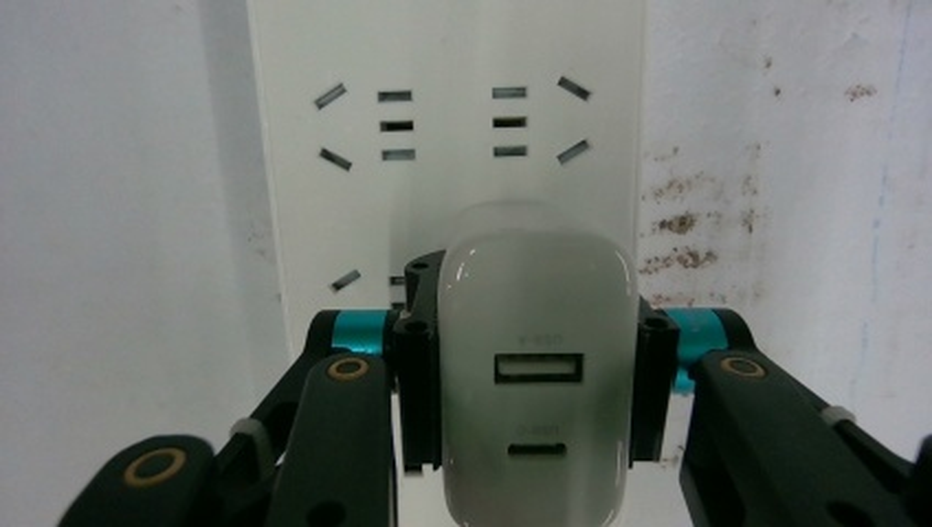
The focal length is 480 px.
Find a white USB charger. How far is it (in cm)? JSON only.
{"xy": [539, 374], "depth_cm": 7.7}
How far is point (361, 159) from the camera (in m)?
0.109
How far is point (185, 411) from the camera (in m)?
0.153
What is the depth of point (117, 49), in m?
0.130
